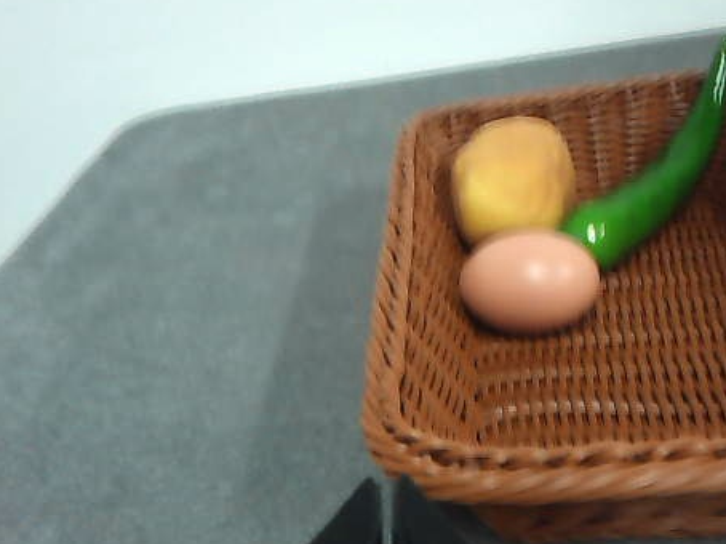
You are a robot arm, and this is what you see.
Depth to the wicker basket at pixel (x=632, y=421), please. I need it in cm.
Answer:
~27.5 cm
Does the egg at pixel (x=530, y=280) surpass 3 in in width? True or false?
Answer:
false
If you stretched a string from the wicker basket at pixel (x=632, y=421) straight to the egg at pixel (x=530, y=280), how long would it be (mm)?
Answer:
~69 mm
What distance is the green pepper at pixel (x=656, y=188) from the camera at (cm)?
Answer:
~35.6 cm
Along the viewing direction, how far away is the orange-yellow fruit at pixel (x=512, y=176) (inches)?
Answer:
~13.5 in
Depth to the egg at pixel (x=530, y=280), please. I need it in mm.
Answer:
~301 mm
